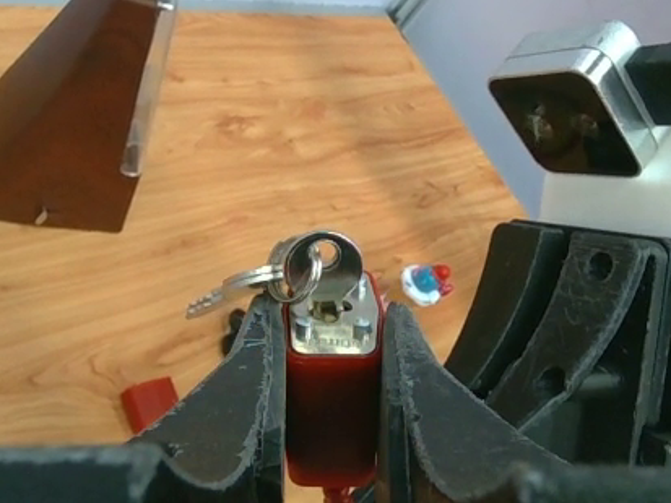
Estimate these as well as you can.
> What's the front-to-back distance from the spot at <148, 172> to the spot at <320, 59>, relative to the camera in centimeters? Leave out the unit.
23.0
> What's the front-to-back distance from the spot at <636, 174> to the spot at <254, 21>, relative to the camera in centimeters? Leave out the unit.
59.4
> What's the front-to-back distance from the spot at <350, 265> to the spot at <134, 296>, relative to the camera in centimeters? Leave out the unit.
39.4
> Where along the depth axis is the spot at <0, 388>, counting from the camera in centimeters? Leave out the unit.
43.8
